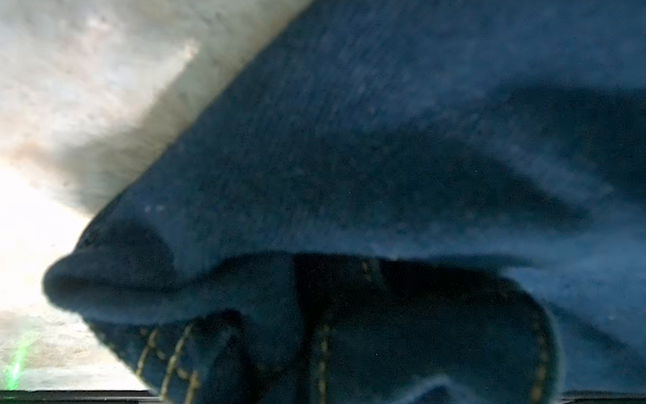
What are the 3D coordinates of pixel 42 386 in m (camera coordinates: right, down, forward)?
(-0.211, 0.130, 0.246)

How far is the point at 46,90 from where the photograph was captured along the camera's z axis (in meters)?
0.052

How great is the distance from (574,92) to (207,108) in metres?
0.054

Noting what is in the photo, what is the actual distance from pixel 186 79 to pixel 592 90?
6.0 cm

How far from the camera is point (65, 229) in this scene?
8.6 centimetres

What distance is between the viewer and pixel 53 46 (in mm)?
47

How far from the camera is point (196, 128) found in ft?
0.187

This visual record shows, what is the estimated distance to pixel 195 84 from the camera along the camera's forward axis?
0.185 feet

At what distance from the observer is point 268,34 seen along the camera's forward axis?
0.051m

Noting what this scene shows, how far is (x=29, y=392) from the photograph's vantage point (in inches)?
10.12

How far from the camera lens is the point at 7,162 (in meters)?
0.064

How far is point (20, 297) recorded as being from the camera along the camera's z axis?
119 millimetres

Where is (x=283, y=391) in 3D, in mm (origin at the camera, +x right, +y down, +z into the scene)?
(-9, 35, 75)

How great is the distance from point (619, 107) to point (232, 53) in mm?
57

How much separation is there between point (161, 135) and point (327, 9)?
0.127ft

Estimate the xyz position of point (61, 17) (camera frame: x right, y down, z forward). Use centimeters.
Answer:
(-3.8, -2.5, 4.4)

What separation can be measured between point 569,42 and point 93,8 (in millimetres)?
65
